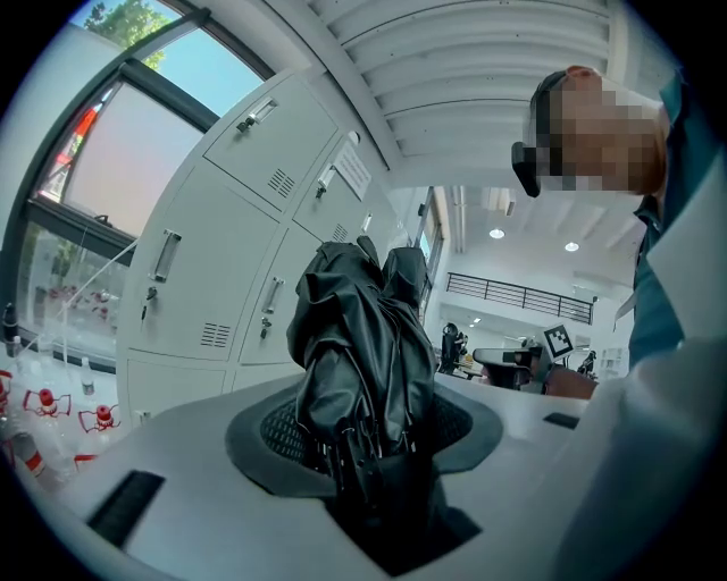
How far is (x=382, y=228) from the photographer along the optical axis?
3.197 ft

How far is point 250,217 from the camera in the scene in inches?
15.60

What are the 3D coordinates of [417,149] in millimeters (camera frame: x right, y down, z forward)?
(609, -1569, 1561)

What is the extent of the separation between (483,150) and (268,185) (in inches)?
77.87

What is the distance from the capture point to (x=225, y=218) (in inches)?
13.56

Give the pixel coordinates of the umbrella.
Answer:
(361, 364)

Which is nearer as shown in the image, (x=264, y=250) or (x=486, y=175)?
(x=264, y=250)

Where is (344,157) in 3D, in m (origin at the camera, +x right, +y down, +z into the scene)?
(-0.076, -0.548, 0.607)

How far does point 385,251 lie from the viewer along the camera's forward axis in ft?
3.494

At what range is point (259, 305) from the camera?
18.78 inches

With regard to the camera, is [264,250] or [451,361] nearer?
[264,250]

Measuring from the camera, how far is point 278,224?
1.547 ft

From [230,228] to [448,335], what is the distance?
2502 mm

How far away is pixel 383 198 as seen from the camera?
91.0 cm

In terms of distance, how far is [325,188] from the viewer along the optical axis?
1.884ft

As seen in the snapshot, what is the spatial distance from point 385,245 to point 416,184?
4.270 ft

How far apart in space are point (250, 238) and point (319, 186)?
312 millimetres

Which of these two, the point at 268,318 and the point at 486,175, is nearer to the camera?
the point at 268,318
